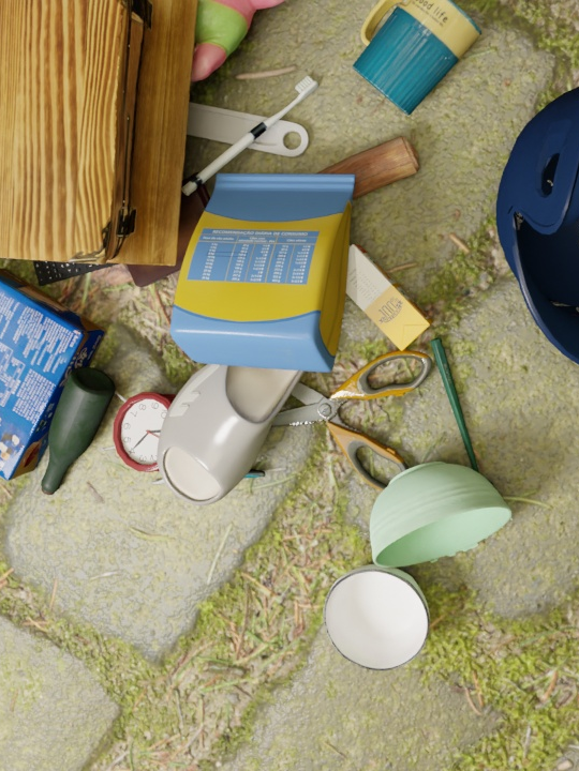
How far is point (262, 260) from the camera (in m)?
0.952
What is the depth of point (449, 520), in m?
0.992
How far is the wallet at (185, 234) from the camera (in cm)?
107.8
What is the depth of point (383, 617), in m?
1.056
